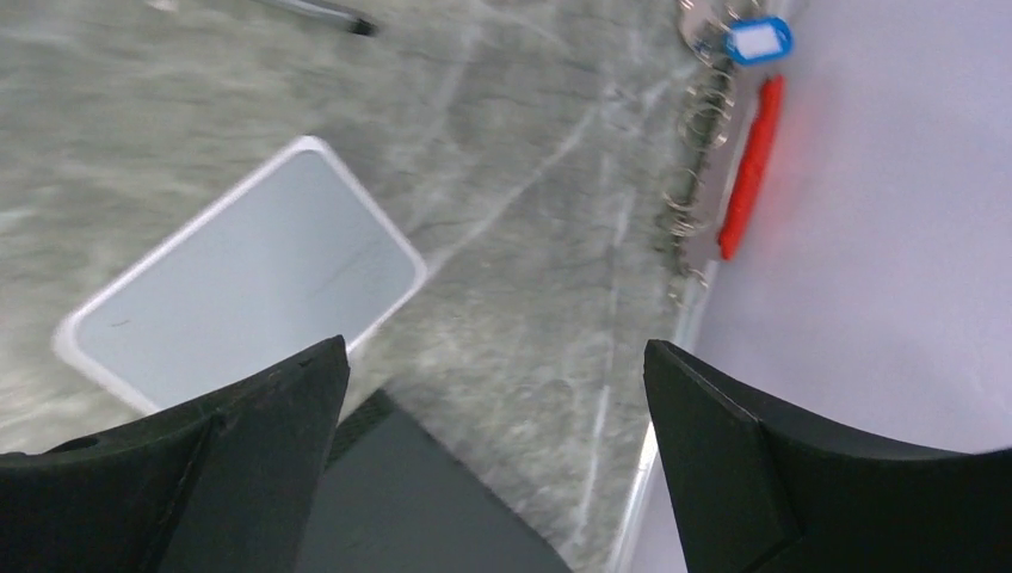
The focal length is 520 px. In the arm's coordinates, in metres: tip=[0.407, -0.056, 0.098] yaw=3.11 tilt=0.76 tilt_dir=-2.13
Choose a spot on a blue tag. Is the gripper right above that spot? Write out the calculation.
Blue tag: at (757, 38)
Spot straight below the gripper: (415, 285)
Error right in the image ≈ 0.179 m
Error up in the image ≈ 0.116 m
Image right, in the arm's axes = (cos(yaw), sin(yaw)) = (cos(3.11), sin(3.11)) = (-1.000, 0.032)
Image up, in the arm's axes = (-sin(yaw), cos(yaw)) = (-0.032, -1.000)
Move = error right × image right + error up × image up = 0.179 × (-1.000, 0.032) + 0.116 × (-0.032, -1.000) = (-0.183, -0.110) m
Goal = tip + move = (0.407, -0.056) + (-0.183, -0.110) = (0.224, -0.166) m
Distance to move = √((-0.183)² + (-0.110)²) = 0.214 m
Lined up (within 0.02 m)? 0.214 ≥ 0.02, so no
